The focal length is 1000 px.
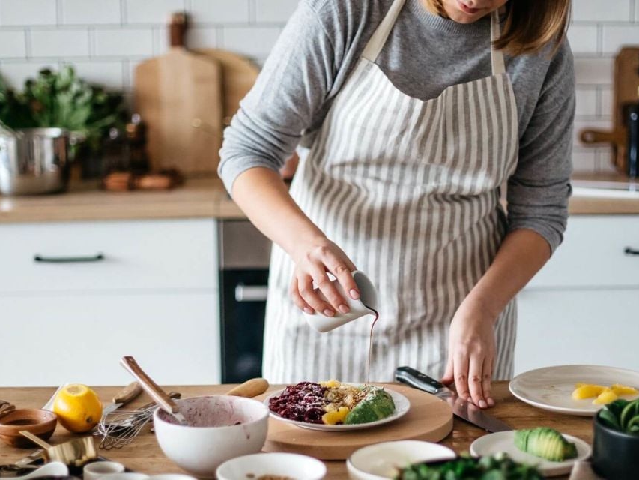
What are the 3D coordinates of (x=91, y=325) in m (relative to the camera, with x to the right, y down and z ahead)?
(-0.62, 0.23, 2.74)

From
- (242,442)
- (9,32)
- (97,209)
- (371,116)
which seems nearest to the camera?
(242,442)

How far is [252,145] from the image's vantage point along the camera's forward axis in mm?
1683

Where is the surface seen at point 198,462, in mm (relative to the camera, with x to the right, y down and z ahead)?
(-132, 243, 1102)

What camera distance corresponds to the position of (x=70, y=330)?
2745 millimetres

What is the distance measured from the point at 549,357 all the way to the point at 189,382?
3.26 ft

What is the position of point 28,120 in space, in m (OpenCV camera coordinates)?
(-0.90, -0.37, 3.12)

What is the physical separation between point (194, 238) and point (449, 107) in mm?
1151

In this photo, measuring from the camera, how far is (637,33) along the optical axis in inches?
126

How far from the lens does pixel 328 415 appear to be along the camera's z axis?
124 cm

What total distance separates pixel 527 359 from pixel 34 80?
1.76 m

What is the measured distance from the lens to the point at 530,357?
277 cm

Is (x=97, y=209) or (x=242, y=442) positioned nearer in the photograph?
(x=242, y=442)

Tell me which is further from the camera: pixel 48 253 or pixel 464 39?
pixel 48 253

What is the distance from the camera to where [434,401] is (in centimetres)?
136

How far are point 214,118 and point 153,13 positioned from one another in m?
0.38

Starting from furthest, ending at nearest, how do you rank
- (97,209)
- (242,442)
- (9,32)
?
(9,32) > (97,209) > (242,442)

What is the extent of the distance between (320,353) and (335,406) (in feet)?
1.82

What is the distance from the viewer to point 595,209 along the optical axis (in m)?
2.68

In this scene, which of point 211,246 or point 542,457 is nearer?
point 542,457

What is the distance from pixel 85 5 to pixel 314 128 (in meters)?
1.67

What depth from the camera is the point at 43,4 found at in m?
3.21

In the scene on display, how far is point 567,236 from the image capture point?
269 cm
